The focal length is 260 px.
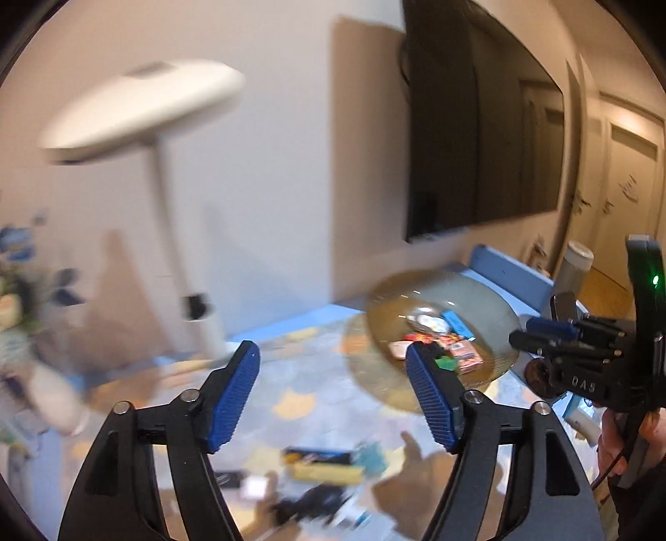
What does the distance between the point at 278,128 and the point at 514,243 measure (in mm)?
997

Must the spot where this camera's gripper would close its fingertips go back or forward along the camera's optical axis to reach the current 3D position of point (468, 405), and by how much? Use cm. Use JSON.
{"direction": "back", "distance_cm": 6.6}

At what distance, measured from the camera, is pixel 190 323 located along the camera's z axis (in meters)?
0.307

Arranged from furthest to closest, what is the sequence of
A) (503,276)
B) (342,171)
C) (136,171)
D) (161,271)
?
1. (503,276)
2. (342,171)
3. (161,271)
4. (136,171)

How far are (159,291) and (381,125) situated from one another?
470 millimetres

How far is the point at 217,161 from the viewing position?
30.7 cm

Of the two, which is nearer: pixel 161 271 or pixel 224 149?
pixel 224 149

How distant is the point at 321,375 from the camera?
1.177 feet

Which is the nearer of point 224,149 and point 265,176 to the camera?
point 224,149

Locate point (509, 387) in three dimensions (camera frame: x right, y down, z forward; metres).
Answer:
(0.283, 0.174, 0.302)

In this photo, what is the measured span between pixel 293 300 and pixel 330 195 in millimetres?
203

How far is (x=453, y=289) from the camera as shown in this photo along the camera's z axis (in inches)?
18.32

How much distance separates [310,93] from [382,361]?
0.430 m

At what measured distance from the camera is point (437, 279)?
0.473 m

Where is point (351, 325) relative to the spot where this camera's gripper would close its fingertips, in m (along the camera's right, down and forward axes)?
(0.038, 0.051, 0.322)

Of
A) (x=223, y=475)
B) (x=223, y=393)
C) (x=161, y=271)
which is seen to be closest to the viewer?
(x=223, y=393)

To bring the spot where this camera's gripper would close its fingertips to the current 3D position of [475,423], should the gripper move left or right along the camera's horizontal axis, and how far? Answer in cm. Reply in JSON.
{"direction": "right", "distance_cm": 4.2}

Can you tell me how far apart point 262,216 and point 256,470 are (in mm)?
354

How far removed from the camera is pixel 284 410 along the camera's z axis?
0.991 ft

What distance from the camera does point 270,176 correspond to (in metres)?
0.354

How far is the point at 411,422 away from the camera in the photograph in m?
0.284

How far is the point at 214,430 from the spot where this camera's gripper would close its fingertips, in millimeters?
80

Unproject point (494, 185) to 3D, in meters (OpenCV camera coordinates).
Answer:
(0.363, -0.204, 0.455)

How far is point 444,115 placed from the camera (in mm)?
325

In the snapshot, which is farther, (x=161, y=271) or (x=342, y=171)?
(x=342, y=171)

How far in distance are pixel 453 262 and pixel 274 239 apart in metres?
0.524

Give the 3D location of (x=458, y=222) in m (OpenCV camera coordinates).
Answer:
(0.247, -0.106, 0.441)
